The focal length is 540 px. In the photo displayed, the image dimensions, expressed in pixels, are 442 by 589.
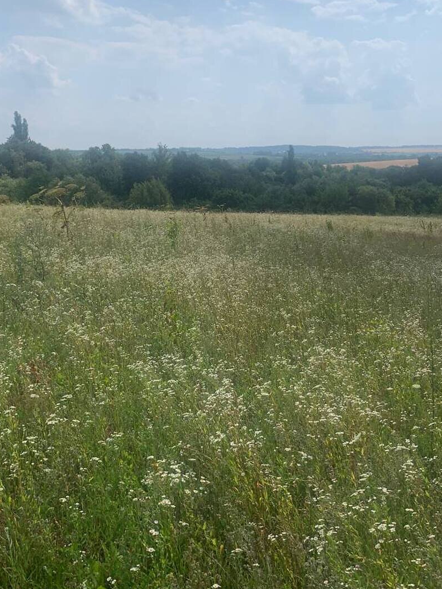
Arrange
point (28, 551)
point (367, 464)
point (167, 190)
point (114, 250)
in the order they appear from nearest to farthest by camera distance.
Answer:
1. point (28, 551)
2. point (367, 464)
3. point (114, 250)
4. point (167, 190)

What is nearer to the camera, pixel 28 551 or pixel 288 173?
pixel 28 551

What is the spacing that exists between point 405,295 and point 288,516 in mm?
6138

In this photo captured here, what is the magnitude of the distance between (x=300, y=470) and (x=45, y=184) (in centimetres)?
3267

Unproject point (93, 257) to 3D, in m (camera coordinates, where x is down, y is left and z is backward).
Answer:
(-0.70, 2.34, -9.94)

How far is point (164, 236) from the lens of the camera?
12486 mm

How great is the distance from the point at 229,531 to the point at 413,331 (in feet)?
14.1

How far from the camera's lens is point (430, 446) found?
413cm

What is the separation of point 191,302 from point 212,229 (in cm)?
781

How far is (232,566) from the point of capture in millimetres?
2987

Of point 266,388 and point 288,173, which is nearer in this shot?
point 266,388

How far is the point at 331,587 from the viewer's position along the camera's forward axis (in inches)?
104

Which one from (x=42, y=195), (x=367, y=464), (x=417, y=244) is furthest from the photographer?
(x=42, y=195)

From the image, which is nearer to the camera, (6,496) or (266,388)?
(6,496)

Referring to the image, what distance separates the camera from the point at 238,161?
6434 centimetres

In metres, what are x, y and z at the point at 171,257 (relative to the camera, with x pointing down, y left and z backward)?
(-0.74, 0.97, -10.49)

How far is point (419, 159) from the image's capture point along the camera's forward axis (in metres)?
58.5

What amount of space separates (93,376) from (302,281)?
15.8ft

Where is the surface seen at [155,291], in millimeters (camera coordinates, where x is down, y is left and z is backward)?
(-53, 977, -8051)

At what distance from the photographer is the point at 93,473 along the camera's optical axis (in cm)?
375

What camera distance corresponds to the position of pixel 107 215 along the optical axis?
627 inches

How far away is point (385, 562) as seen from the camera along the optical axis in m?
2.91

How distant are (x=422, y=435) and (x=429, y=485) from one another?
0.77 m
